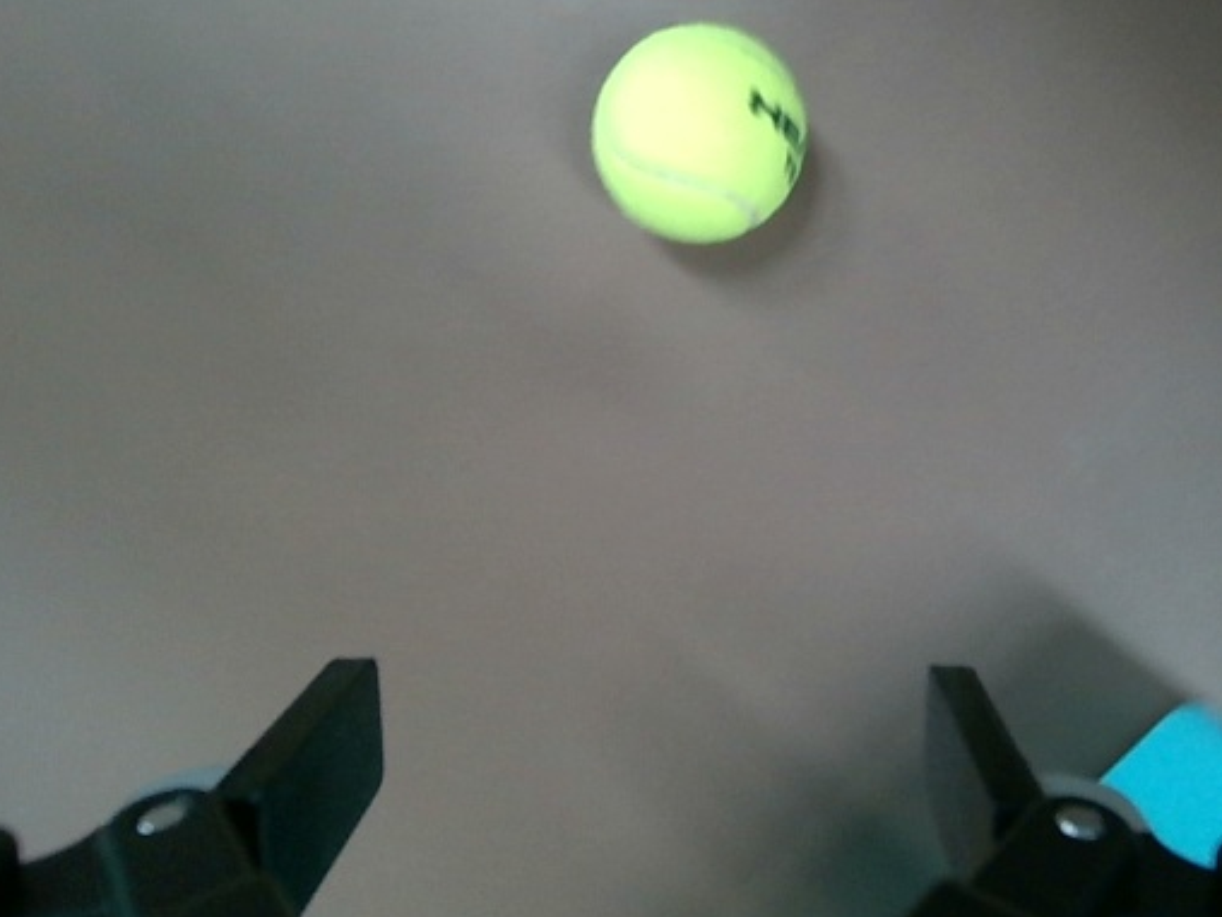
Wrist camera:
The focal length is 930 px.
**Question:** Depth reading at the tennis ball? Measure in inches.
**Answer:** 10.6

**Question:** What's the tennis ball's width? Measure in inches.
**Answer:** 2.5

